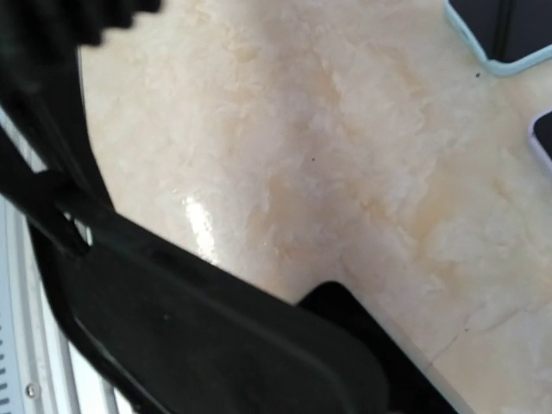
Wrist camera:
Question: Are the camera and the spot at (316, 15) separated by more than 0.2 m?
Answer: Yes

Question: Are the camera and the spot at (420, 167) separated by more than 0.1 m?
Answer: Yes

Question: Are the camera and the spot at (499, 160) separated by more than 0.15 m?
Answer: Yes

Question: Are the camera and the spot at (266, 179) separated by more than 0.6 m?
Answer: No

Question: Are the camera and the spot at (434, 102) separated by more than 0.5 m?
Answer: No

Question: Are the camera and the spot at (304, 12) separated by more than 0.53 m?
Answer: No

